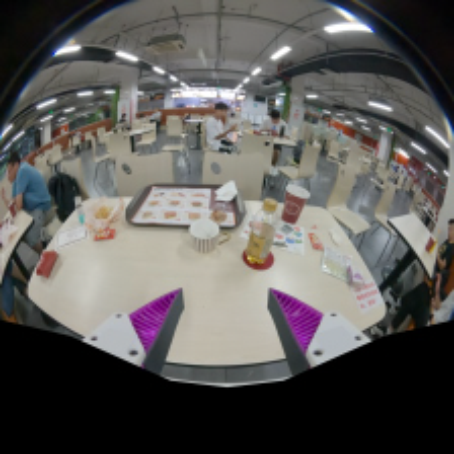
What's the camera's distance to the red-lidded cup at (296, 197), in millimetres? 554 millimetres
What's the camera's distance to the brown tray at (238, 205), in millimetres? 638 millimetres
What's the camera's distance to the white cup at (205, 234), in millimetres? 457 millimetres
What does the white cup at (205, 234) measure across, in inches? 3.2 inches
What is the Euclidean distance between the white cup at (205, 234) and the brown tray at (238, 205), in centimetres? 22.5 centimetres
